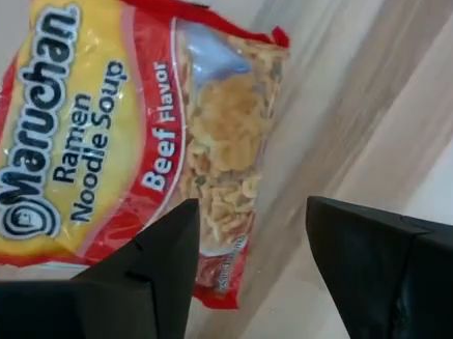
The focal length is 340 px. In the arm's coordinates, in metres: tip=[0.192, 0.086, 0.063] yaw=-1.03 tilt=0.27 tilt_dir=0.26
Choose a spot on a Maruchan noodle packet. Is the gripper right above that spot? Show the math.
Maruchan noodle packet: pixel (132, 119)
Going straight down, the gripper lands at: (238, 192)
Gap right in the image ≈ -0.044 m
Gap up in the image ≈ 0.031 m
Image right, in the arm's axes = (cos(yaw), sin(yaw)) = (cos(-1.03), sin(-1.03)) = (0.515, -0.857)
Image up, in the arm's axes = (-sin(yaw), cos(yaw)) = (0.857, 0.515)
Move = gap right · image right + gap up · image up = -0.044 · (0.515, -0.857) + 0.031 · (0.857, 0.515) = (0.004, 0.054) m
Target = tip + move = (0.192, 0.086) + (0.004, 0.054) = (0.196, 0.140) m
Length of the move = √(0.004² + 0.054²) = 0.054 m
Lined up (within 0.02 m)? 0.054 ≥ 0.02, so no
